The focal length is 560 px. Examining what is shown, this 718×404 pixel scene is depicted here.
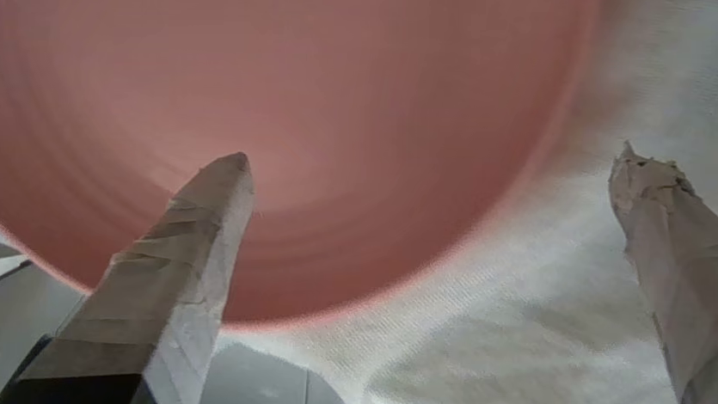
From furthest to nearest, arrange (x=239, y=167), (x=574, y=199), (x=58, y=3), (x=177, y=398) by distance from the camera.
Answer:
1. (x=58, y=3)
2. (x=574, y=199)
3. (x=239, y=167)
4. (x=177, y=398)

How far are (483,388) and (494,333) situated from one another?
0.064 ft

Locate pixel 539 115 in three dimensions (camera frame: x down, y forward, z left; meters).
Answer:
(-0.022, 0.141, -0.047)

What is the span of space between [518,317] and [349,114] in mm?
80

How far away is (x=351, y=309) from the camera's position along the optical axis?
0.15m

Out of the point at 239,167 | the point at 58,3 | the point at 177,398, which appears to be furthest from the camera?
the point at 58,3

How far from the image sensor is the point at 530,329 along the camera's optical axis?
0.17 metres

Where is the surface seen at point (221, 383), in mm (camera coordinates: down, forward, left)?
(144, 445, 107)

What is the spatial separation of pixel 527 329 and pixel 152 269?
0.12 m

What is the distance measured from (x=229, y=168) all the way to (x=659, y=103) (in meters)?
0.11

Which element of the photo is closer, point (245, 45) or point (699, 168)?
point (699, 168)

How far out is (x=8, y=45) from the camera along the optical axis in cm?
18.2

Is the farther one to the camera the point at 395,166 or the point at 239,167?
the point at 395,166

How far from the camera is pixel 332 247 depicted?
0.551 feet

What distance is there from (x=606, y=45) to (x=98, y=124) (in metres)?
0.16

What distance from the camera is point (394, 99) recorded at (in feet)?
0.53

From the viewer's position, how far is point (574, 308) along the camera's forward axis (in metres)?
0.16

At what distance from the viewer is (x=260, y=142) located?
0.18 m

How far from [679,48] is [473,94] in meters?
0.05

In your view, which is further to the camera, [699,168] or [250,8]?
[250,8]

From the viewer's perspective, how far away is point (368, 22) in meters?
0.16

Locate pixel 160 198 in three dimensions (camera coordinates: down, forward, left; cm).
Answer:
(-0.1, 18.2, 6.3)

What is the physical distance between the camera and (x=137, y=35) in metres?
0.18
